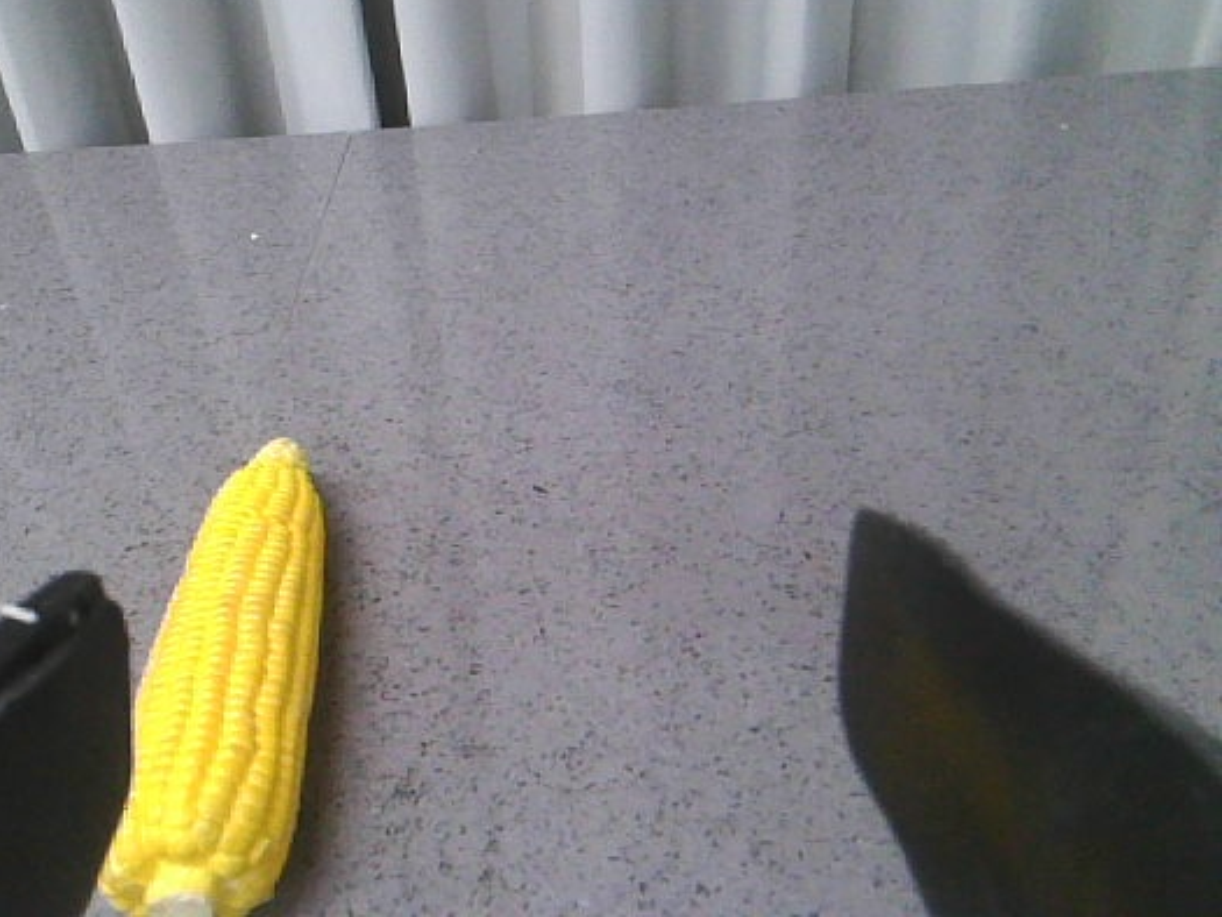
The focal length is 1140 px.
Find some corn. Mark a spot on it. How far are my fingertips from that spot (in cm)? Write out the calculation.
Where the fingertips would meet: pixel (499, 646), depth ≈ 11.7 cm
Corn: pixel (226, 694), depth ≈ 31.2 cm
Forward = object depth - fingertip depth = 31.2 - 11.7 = 19.5 cm
Right of the fingertips ≈ -6.9 cm
Down from the fingertips ≈ 6.7 cm
Distance = √(forward² + right² + down²) = √(19.5² + (-6.9)² + 6.7²) = 21.7 cm
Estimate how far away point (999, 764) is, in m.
0.087
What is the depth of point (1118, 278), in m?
0.522
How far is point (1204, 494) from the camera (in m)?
0.404
